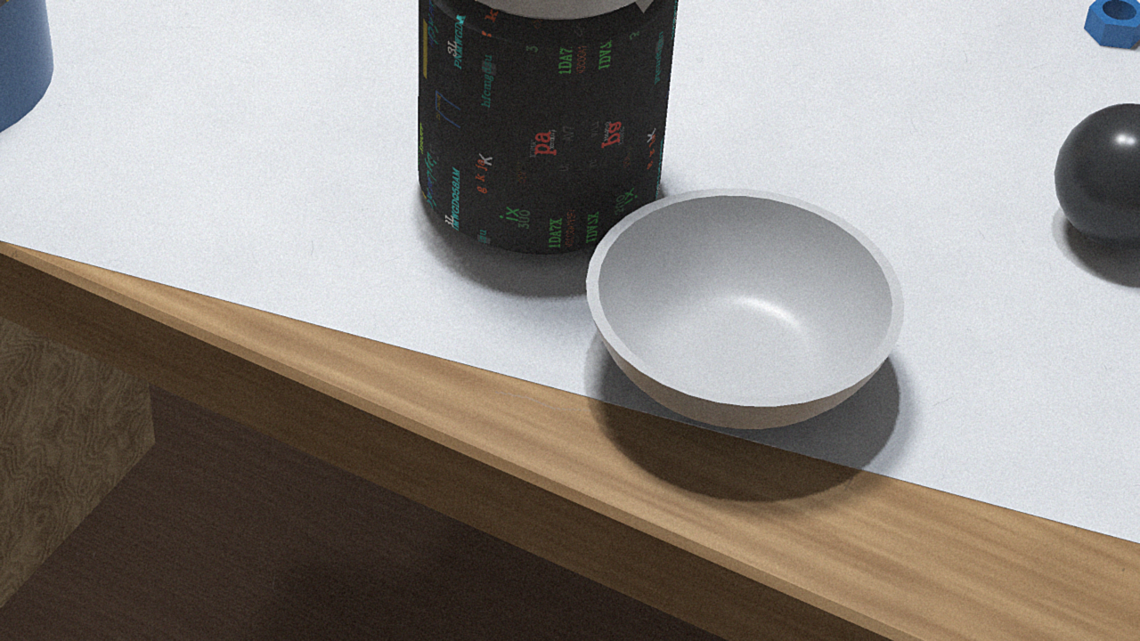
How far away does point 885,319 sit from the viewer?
1.863 ft

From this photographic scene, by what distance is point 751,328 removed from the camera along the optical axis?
0.591 m

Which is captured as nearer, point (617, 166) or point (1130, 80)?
point (617, 166)

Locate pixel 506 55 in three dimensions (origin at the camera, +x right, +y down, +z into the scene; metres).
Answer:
(-0.016, -0.066, 0.562)

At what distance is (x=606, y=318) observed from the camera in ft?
1.860

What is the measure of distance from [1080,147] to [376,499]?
110.3 centimetres

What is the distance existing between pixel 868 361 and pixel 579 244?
0.094m

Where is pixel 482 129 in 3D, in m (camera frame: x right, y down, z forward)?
(-0.022, -0.049, 0.581)

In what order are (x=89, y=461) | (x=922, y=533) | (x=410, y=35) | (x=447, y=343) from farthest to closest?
1. (x=89, y=461)
2. (x=410, y=35)
3. (x=447, y=343)
4. (x=922, y=533)

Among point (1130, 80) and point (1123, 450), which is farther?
point (1130, 80)

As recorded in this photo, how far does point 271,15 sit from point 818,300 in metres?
0.201

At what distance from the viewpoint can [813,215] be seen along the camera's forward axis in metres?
0.591

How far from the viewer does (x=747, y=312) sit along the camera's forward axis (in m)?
0.596

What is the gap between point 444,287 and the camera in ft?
1.978

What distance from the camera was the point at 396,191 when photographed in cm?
63.0

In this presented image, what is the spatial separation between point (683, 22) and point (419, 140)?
0.118 metres

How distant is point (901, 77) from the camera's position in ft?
2.228

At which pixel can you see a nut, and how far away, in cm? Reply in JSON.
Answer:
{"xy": [1114, 22], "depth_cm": 69.0}
